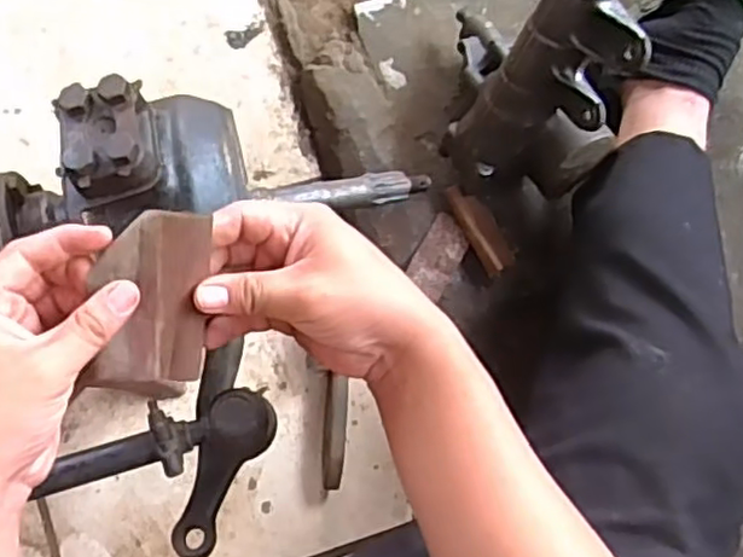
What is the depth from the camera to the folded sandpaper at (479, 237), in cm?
85.7
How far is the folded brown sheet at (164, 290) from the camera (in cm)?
42.0
